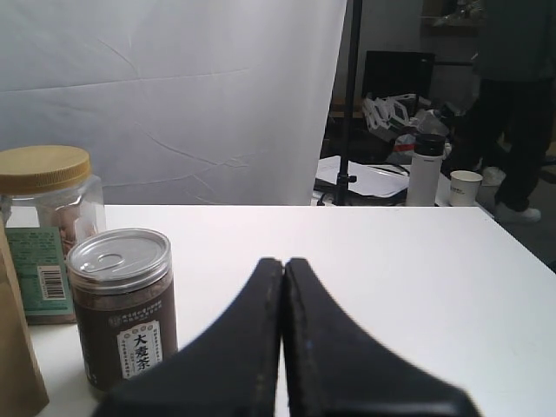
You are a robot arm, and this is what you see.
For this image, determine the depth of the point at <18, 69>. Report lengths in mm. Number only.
933
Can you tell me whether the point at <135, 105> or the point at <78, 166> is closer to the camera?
point at <78, 166>
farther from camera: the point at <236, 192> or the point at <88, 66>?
point at <236, 192>
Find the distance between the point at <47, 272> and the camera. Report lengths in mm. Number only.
409
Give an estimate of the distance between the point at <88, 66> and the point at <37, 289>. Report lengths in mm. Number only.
679
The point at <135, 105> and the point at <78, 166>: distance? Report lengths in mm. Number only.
628
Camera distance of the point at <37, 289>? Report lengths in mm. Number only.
415
